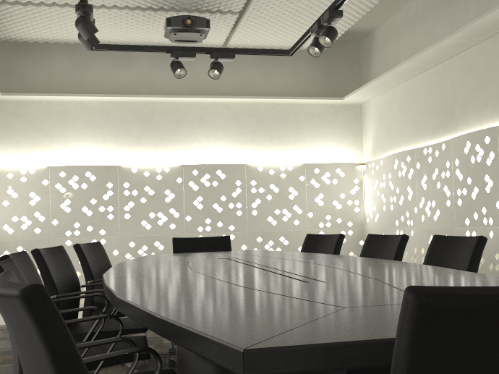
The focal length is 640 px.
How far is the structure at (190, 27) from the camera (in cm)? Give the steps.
Edge pixels: (164, 28), (209, 29)
Actual size ≈ 34.6 cm
Apparent size = √((209 - 164)² + (29 - 28)²) = 45 px
Distance from the camera = focal length × actual size / apparent size = 640 × 34.6 / 45 = 492.1 cm
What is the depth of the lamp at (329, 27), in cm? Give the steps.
Edge pixels: (335, 9), (325, 47)
Actual size ≈ 23.6 cm
Apparent size = √((335 - 325)² + (47 - 9)²) = 39 px
Distance from the camera = focal length × actual size / apparent size = 640 × 23.6 / 39 = 387.3 cm
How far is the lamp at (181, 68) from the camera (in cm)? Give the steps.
Edge pixels: (181, 51), (181, 78)
Actual size ≈ 19.5 cm
Apparent size = 78 - 51 = 27 px
Distance from the camera = focal length × actual size / apparent size = 640 × 19.5 / 27 = 462.2 cm
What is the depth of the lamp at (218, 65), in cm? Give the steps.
Edge pixels: (210, 55), (235, 56)
Actual size ≈ 18.2 cm
Apparent size = √((235 - 210)² + (56 - 55)²) = 25 px
Distance from the camera = focal length × actual size / apparent size = 640 × 18.2 / 25 = 465.9 cm
